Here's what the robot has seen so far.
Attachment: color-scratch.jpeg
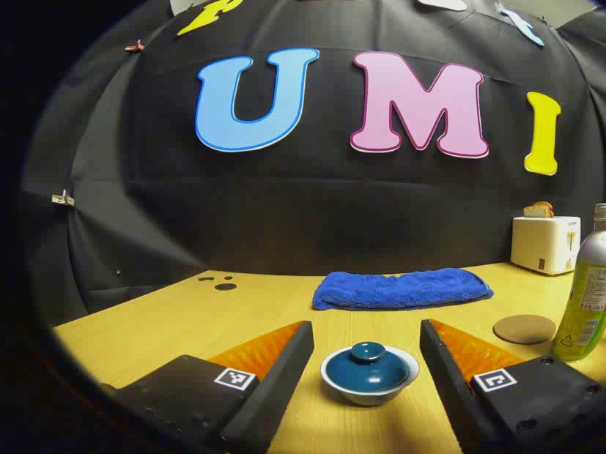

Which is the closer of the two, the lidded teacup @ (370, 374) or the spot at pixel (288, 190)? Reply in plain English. It's the lidded teacup @ (370, 374).
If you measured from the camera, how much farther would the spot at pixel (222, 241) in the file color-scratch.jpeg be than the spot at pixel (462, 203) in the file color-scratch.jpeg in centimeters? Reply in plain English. The gap is 15.0 cm.
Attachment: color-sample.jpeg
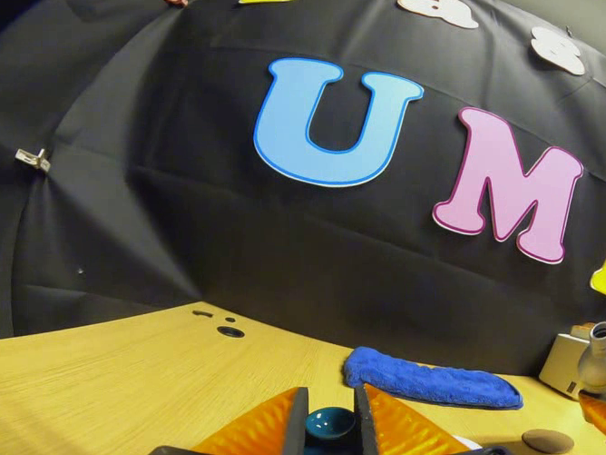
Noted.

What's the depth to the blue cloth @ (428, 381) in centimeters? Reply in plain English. It's 36.4 cm away.
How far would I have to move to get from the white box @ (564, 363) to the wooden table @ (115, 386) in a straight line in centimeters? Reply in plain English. That's roughly 82.4 cm.
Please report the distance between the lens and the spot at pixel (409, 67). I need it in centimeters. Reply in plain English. It's about 54.5 cm away.
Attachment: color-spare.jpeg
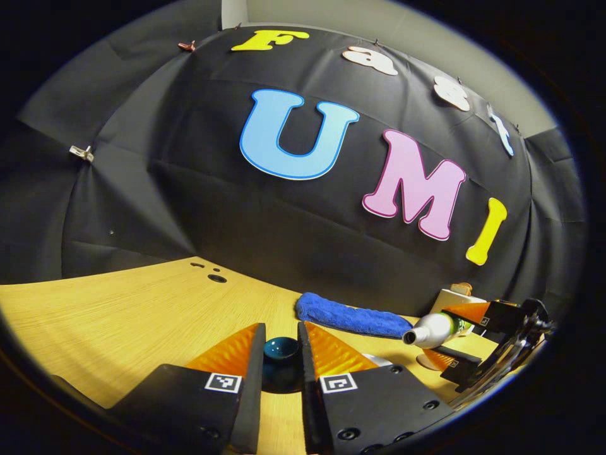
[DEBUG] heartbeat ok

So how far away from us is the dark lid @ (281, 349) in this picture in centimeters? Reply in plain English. It's 10.8 cm away.
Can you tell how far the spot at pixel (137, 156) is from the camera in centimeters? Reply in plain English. The depth is 43.2 cm.
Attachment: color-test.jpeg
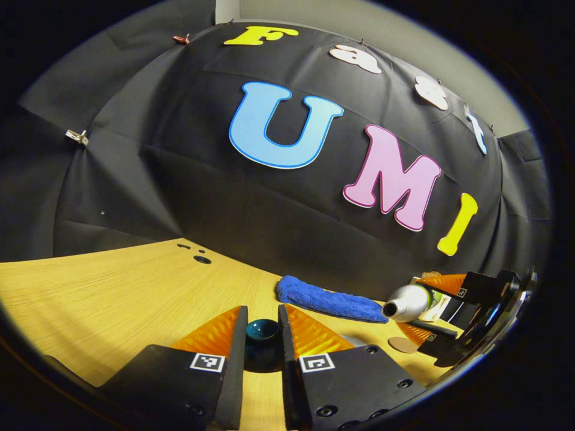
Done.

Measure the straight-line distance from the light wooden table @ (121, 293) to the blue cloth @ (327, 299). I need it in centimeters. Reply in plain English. The distance is about 44.3 cm.
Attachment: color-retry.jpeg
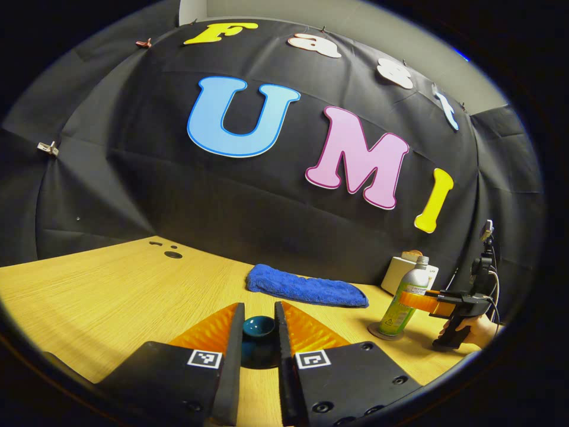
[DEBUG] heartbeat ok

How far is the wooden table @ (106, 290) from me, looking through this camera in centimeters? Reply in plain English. Its depth is about 16.3 cm.
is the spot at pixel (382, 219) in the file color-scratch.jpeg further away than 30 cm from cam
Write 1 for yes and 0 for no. 1
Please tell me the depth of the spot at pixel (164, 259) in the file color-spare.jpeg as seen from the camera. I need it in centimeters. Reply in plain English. 54.5 cm, roughly.
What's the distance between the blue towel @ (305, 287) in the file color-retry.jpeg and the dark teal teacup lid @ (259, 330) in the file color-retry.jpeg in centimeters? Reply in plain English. 35.0 cm
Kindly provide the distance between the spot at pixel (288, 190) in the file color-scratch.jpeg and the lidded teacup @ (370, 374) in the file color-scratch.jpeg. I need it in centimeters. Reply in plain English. 46.3 cm
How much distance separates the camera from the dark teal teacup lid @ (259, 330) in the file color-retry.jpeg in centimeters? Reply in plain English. Maybe 10.1 cm.
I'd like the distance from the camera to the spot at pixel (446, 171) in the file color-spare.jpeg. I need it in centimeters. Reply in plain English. It's 53.9 cm away.
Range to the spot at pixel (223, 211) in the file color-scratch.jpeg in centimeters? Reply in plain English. It's about 57.4 cm away.
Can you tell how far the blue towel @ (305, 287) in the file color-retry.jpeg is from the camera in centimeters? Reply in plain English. Depth: 42.4 cm.
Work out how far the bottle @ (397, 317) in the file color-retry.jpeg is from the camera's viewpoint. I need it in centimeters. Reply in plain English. Somewhere near 25.1 cm.
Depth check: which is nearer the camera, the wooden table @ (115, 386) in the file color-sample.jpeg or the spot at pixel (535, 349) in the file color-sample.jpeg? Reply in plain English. Looks like the wooden table @ (115, 386) in the file color-sample.jpeg.
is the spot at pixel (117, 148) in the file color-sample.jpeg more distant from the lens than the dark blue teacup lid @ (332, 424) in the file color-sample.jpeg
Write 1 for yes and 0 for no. 1
